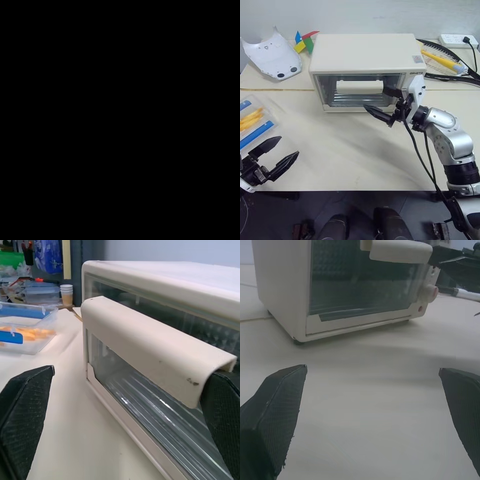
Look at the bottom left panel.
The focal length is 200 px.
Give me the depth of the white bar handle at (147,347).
0.112 m.
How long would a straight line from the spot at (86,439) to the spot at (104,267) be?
0.196 m.
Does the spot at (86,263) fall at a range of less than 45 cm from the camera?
Yep.
